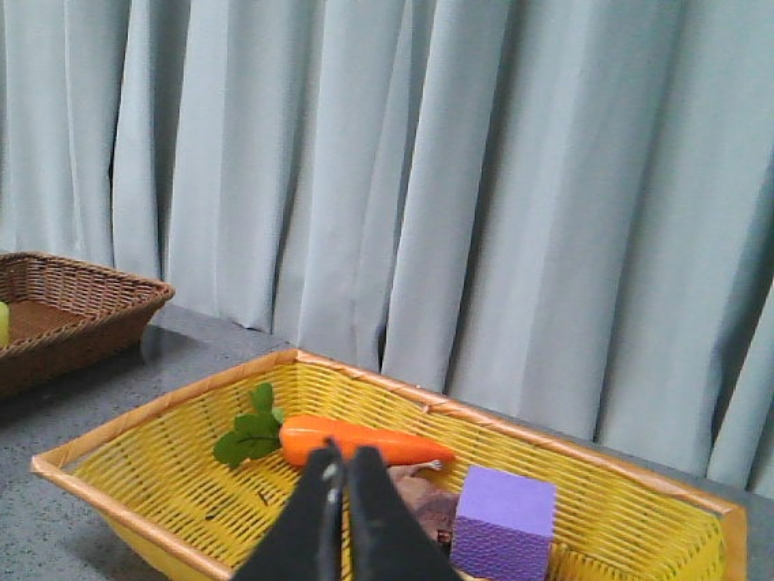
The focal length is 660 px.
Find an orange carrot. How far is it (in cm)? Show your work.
Pixel: (304, 434)
Edges: (280, 441), (427, 439)
Size in pixels = √((427 - 280)² + (441 - 439)²) = 147 px
True size ≈ 11.9 cm
Distance = focal length × true size / size in pixels = 660 × 11.9 / 147 = 53.4 cm
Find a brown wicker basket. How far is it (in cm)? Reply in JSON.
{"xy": [49, 332], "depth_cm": 59.7}
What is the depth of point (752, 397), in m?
0.608
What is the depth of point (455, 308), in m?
0.729
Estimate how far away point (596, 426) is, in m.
0.703
